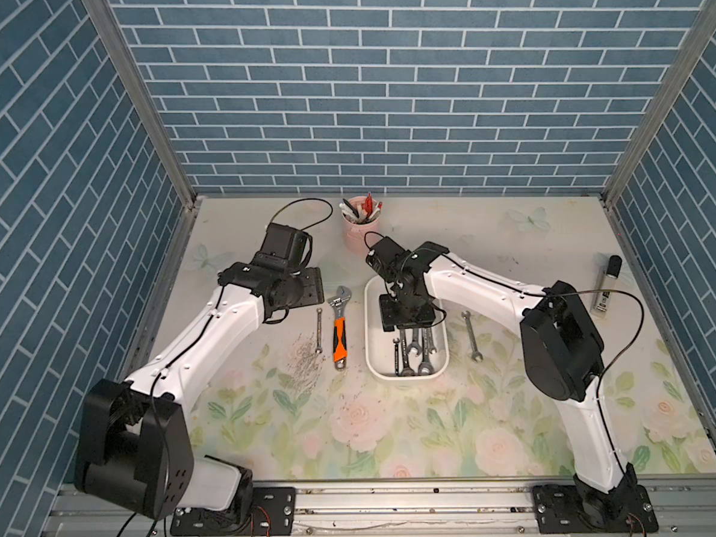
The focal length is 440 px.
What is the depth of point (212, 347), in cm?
50.0
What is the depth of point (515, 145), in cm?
113.8
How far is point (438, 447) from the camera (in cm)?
82.5
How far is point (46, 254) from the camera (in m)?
0.739
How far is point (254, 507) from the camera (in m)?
0.751
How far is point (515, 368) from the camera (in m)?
0.922
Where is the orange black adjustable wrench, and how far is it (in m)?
(343, 295), 1.017 m
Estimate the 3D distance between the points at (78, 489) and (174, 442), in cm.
11.6
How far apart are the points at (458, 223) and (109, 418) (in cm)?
88.7
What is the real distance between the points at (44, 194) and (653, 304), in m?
1.291
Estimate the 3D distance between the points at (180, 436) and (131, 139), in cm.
79.8
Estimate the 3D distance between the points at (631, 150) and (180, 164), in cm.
117.5
